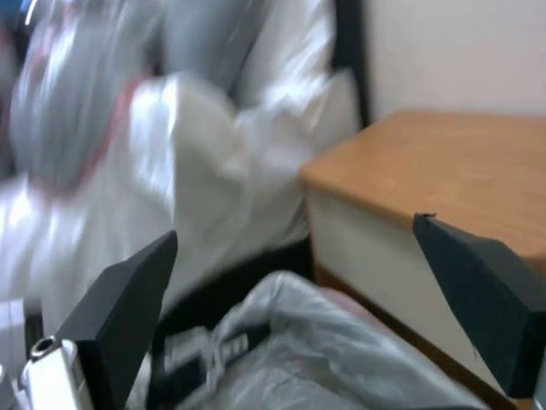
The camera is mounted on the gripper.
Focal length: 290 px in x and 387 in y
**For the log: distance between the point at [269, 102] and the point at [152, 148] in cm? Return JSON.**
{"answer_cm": 32.8}

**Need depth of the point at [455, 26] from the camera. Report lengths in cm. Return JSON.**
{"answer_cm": 56.5}

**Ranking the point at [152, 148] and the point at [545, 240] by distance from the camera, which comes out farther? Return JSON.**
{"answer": "point at [152, 148]"}

